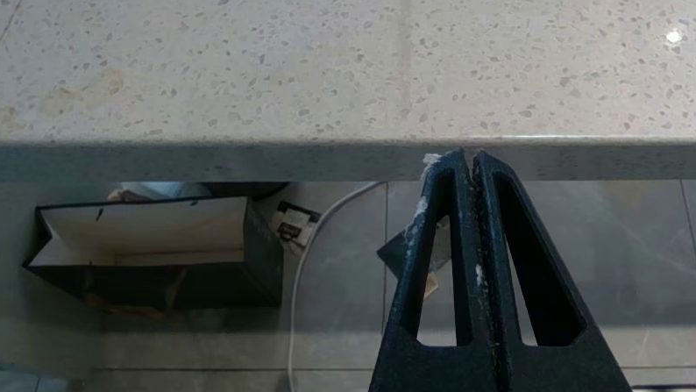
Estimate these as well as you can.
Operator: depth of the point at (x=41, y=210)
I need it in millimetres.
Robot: I'd say 915 millimetres.
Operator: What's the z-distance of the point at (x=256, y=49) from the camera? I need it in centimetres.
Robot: Estimated at 25.6 centimetres.
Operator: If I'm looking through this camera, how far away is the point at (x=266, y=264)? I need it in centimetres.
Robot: That's 95.3 centimetres.
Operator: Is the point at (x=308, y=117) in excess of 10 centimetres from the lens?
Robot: yep
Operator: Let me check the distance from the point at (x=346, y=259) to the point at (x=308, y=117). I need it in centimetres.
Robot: About 80.3 centimetres, straight-line.
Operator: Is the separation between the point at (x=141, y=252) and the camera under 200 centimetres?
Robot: yep
